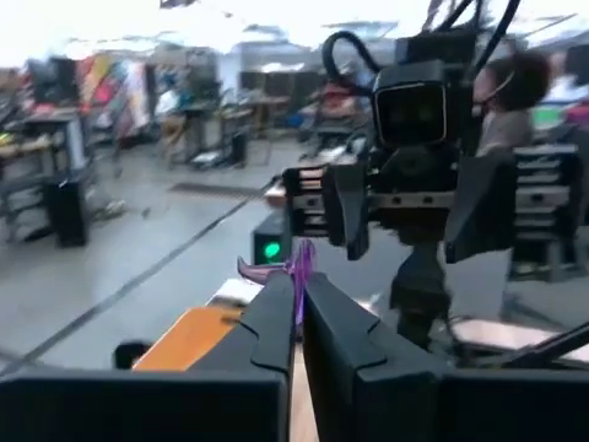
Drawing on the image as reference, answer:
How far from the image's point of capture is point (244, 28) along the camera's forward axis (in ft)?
16.802

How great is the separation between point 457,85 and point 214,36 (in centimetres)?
557.5

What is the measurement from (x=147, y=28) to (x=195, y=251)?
12.073 feet

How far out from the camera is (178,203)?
4345mm

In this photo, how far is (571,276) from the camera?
1940 mm

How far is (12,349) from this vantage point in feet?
6.205

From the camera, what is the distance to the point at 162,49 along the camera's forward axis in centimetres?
528.5

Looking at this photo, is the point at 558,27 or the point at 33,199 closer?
the point at 33,199

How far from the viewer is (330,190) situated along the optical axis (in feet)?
0.916

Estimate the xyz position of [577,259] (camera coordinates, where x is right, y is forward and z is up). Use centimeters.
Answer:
(133.7, 198.3, -18.5)

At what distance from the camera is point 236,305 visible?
789 mm

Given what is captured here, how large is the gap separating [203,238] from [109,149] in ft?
9.355

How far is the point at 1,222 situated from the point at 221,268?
2340mm

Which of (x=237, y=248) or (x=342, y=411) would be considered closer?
(x=342, y=411)

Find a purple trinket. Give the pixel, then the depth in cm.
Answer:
(300,273), 10.1 cm

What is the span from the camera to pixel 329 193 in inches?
11.07

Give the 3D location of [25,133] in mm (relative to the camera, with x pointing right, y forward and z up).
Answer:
(-2493, 3466, 812)

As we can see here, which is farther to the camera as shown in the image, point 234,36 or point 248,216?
point 234,36
